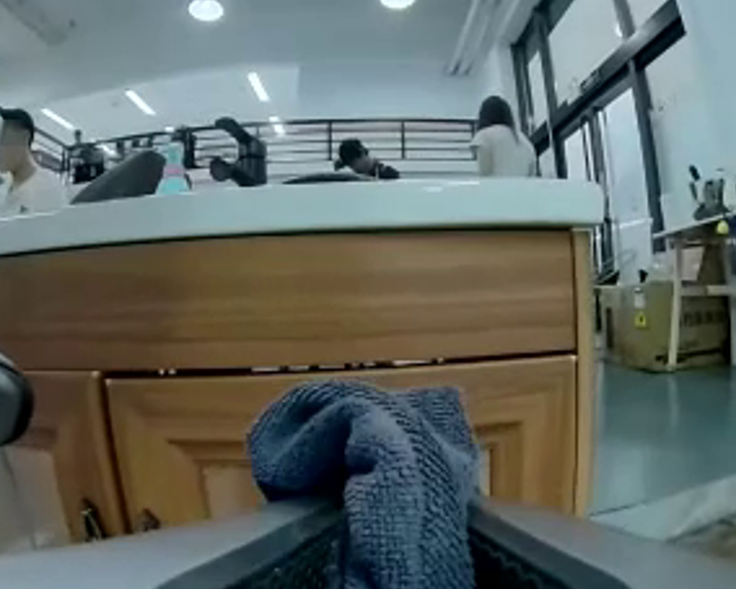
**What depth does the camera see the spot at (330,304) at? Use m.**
roughly 0.205 m

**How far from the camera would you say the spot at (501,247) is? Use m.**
roughly 0.206 m

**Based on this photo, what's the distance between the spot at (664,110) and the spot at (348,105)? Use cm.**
roughly 453.6 cm

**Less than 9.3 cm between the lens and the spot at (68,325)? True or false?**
false

